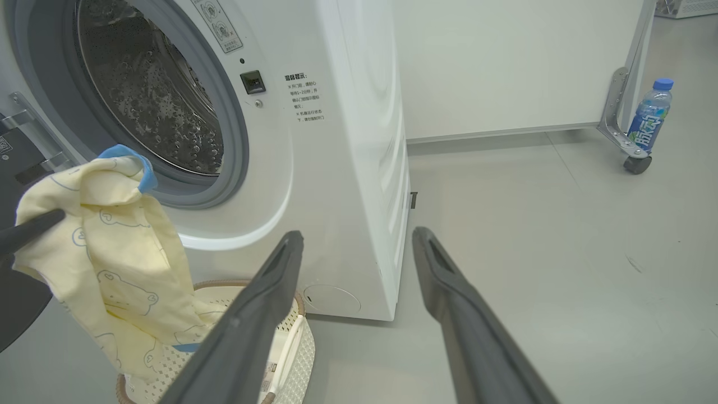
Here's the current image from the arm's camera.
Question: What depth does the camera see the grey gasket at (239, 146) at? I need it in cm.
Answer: 34.3

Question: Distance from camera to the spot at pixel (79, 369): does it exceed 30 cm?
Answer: yes

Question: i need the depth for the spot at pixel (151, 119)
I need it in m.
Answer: 0.515

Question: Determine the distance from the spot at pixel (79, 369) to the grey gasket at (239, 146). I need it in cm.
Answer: 71.1

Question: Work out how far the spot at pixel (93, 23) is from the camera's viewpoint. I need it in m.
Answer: 0.398

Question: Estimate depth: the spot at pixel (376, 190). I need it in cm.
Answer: 38.3

